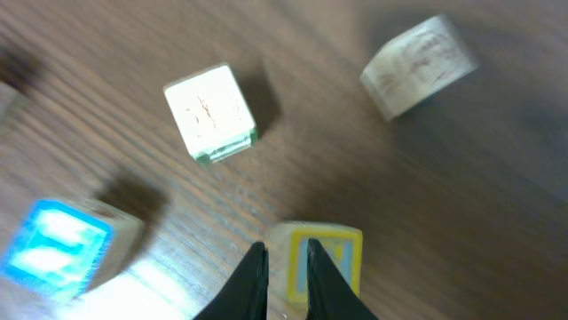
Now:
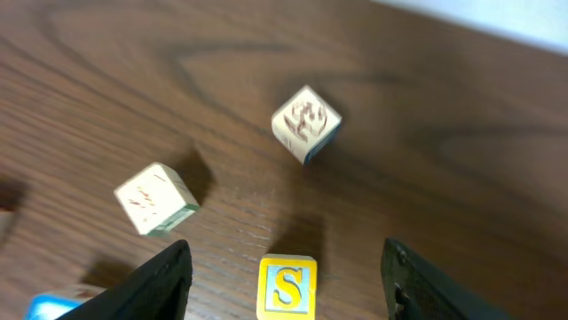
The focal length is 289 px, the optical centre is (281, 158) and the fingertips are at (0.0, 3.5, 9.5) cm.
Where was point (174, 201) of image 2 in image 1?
[240, 119]
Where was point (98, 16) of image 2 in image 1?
out of view
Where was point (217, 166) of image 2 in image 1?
[287, 96]
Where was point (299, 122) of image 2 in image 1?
[417, 60]
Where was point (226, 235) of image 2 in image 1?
[284, 181]
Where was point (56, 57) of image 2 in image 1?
out of view
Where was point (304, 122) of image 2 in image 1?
[425, 61]
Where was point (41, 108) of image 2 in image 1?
out of view
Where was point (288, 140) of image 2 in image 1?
[392, 82]
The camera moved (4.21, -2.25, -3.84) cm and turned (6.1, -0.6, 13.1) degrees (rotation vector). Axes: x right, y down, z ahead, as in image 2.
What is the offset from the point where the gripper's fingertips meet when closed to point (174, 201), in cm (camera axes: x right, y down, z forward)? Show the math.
Same point in image 1: (240, 119)
Lens distortion: small
With the camera's turn undone = (240, 119) rotated by (-6.1, 0.6, -13.1) degrees = (239, 160)
Parallax in x = 239 − 174 = 65 px
Pixels from centre = 239 − 281 = -42 px
Depth = (focal length × move right − pixels from centre × move ahead) ÷ parallax = (289 × 4.21 − (-42) × (-3.84)) ÷ 65 = (1216.69 − 161.28) ÷ 65 = 1055.41 ÷ 65 = 16.2 cm
Right of the camera = (x − centre x) × depth ÷ focal length = (174 − 281) × 16.2 ÷ 289 = -6.0 cm
Down from the camera = (y − centre y) × depth ÷ focal length = (201 − 158) × 16.2 ÷ 289 = 2.4 cm
Offset = (right, down, depth) − fingertips = (-6.0, 2.4, 16.2) − (0.0, 3.5, 9.5) = (-6.0, -1.1, 6.7) cm
Between the fingers? no
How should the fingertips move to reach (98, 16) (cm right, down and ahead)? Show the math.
Same point in image 1: out of view, so can't triangulate
Depth ≈ 22.3 cm
Right of the camera ≈ -14.3 cm
Down from the camera ≈ -11.1 cm
Offset = (right, down, depth) − fingertips = (-14.3, -11.1, 22.3) − (0.0, 3.5, 9.5) = (-14.3, -14.6, 12.8) cm
Between the fingers? no
